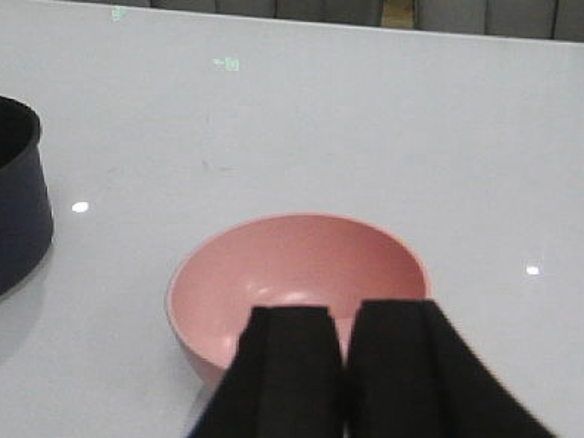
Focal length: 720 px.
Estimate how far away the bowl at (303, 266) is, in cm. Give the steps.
Real span ≈ 13.7 cm
Edge pixels: (168, 319), (416, 258)
Span in pixels = √((416 − 168)² + (319 − 258)²) = 255 px
Depth = focal length × real span ÷ span in pixels = 720 × 13.7 ÷ 255 = 38.7 cm
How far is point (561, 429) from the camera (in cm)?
36.5
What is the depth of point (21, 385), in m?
0.393
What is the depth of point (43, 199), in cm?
48.2
